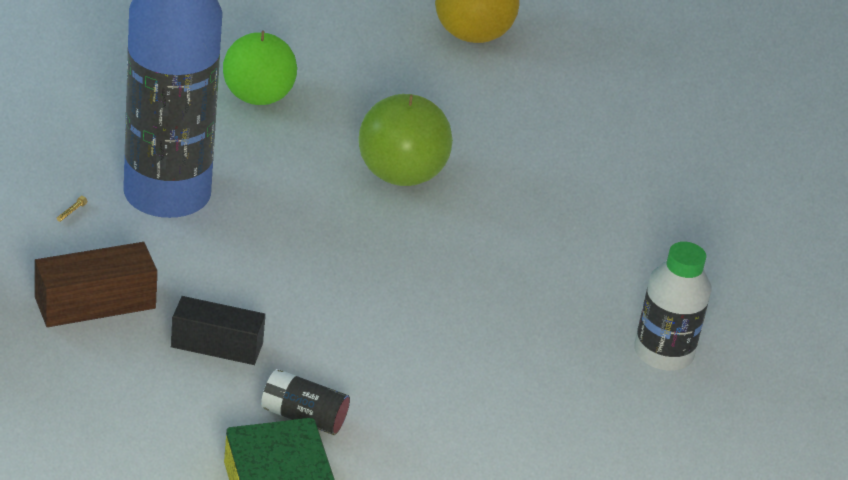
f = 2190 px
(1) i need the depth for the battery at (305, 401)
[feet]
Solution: 5.5 ft
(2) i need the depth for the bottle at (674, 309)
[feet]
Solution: 5.8 ft
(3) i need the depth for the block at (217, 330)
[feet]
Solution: 5.7 ft
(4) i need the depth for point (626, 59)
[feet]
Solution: 7.0 ft
